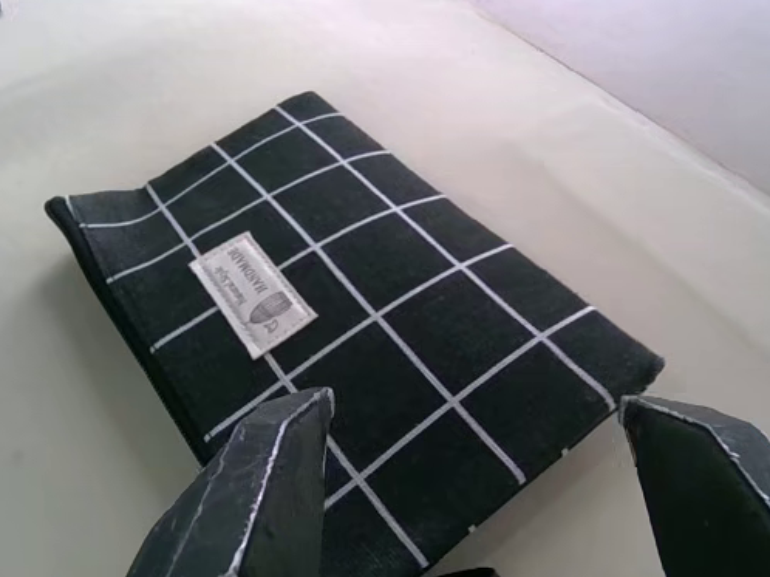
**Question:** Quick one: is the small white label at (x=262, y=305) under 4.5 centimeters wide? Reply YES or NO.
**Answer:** YES

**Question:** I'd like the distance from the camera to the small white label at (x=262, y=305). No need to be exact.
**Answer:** The camera is 0.21 meters from the small white label at (x=262, y=305).

